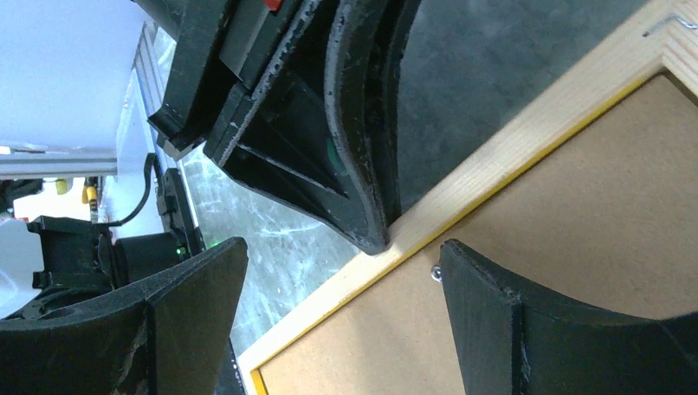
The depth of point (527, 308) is 7.6 cm.
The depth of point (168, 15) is 11.6 cm.
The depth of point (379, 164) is 14.8 cm.
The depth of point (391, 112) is 14.3 cm.
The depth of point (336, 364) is 22.3 cm.
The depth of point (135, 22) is 46.9 cm.
